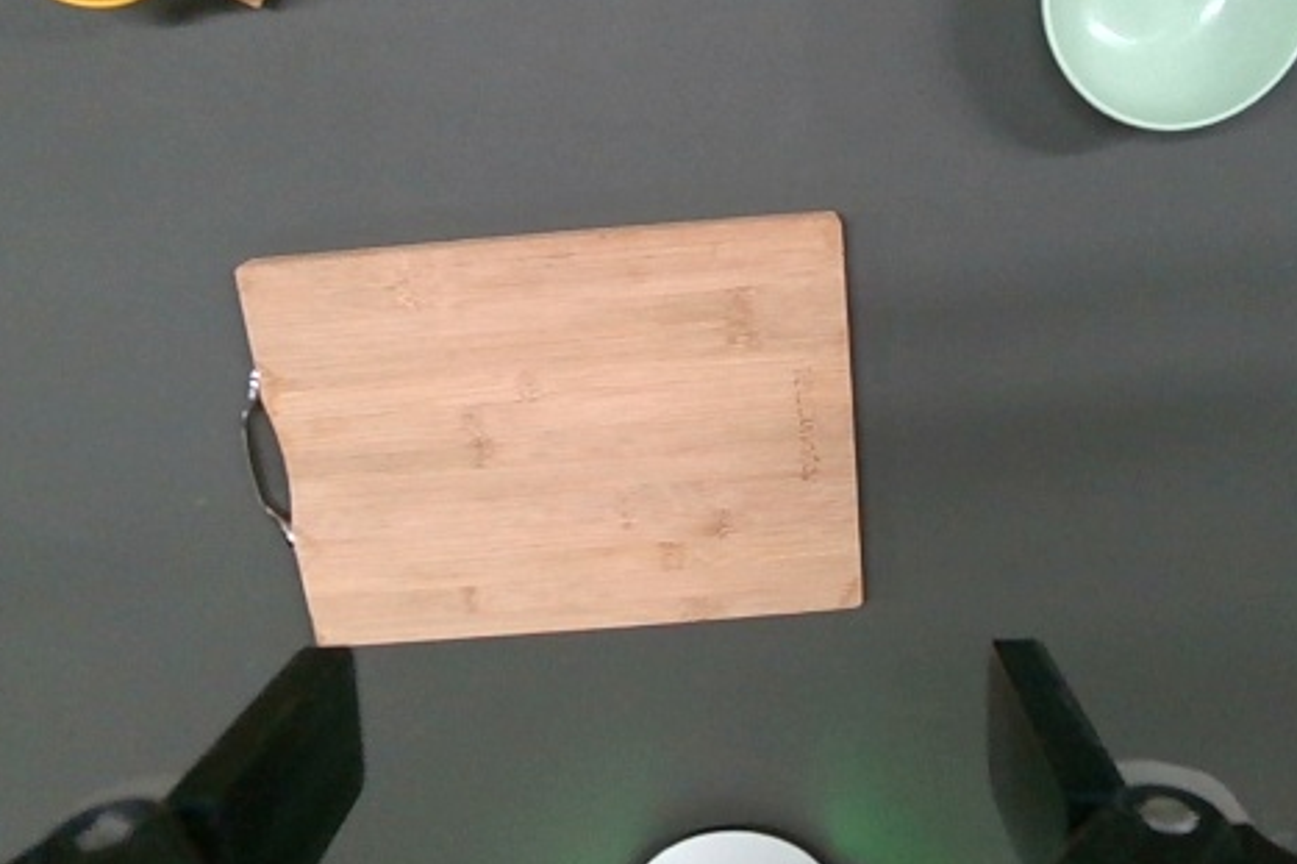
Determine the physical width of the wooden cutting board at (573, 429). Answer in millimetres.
326 millimetres or so.
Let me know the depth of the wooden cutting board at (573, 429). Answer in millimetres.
611 millimetres, roughly.
